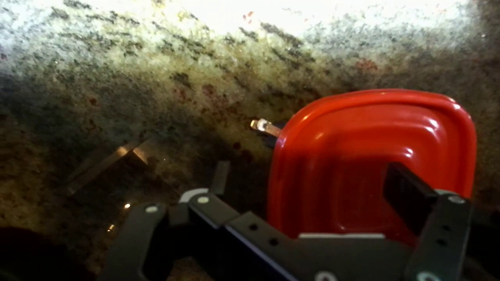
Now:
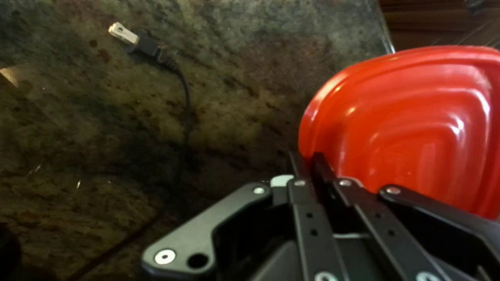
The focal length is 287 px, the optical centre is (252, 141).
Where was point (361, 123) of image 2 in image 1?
moved
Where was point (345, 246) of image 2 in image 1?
on the gripper
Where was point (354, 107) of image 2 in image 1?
moved
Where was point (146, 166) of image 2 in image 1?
hidden
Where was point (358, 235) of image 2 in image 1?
on the gripper
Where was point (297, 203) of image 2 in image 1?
on the gripper
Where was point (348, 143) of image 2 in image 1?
moved
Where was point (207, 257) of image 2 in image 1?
on the gripper
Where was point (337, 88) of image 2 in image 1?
moved
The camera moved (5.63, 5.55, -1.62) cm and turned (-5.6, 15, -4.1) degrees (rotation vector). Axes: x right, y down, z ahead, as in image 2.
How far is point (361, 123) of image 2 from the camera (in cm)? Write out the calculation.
Same point in image 1: it moved, so can't triangulate
Depth by eye ≈ 16.3 cm
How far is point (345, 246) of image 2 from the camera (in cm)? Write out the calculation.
Same point in image 1: it moves with the camera, so can't triangulate
Depth by eye ≈ 9.1 cm
